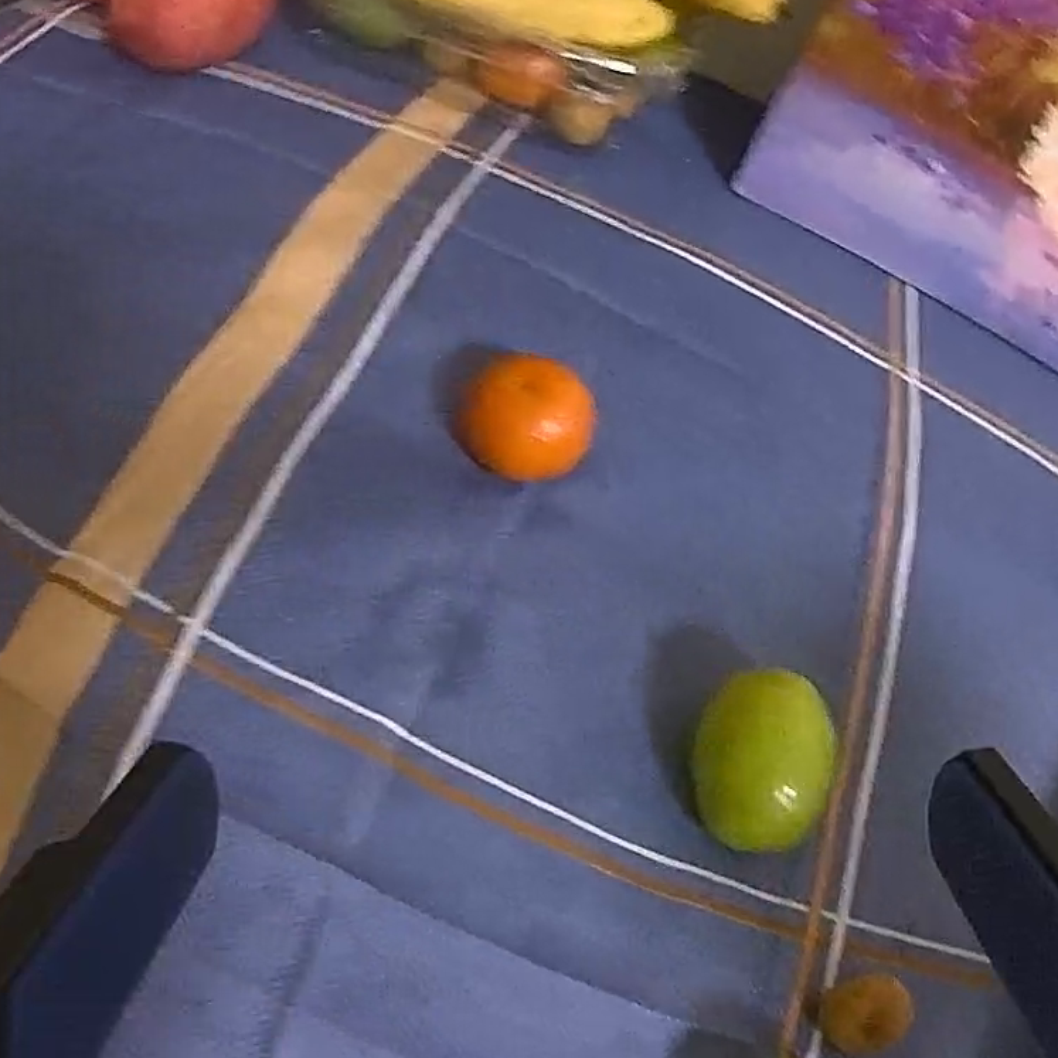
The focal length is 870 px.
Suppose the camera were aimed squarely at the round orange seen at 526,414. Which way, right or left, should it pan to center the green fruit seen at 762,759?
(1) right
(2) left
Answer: 1
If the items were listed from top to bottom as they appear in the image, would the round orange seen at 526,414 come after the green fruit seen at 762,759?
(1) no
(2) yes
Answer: 1
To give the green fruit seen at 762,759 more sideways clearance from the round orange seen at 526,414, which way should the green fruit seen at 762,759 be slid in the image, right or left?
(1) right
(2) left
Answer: 1
